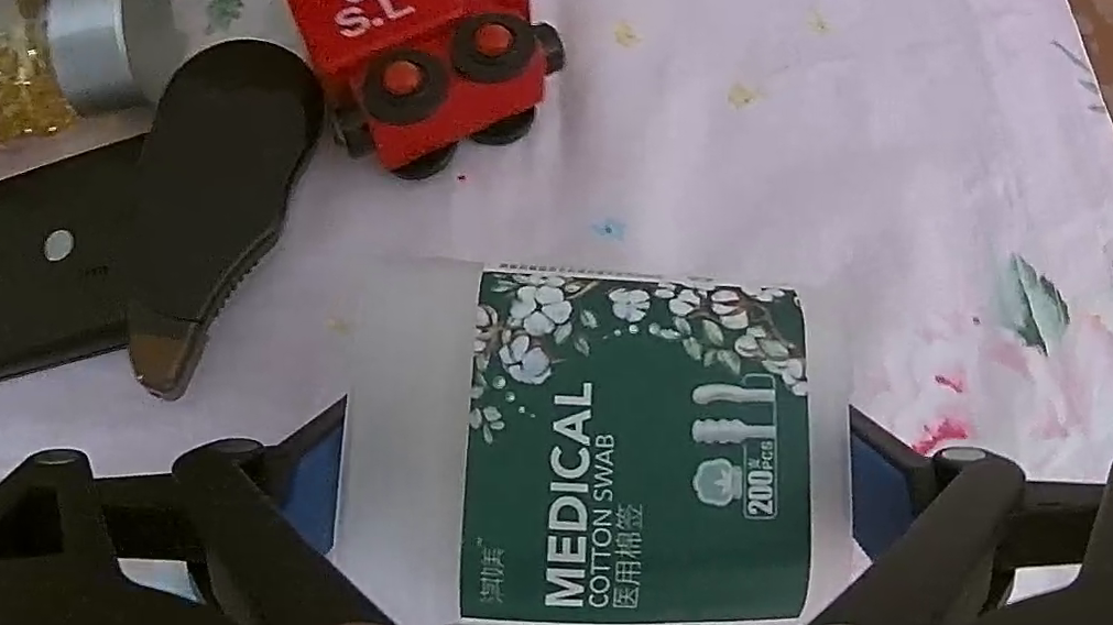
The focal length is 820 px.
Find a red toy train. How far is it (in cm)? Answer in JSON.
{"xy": [424, 46], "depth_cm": 17.2}
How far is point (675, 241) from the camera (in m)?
0.184
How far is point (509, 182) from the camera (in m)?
0.187
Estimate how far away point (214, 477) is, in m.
0.083
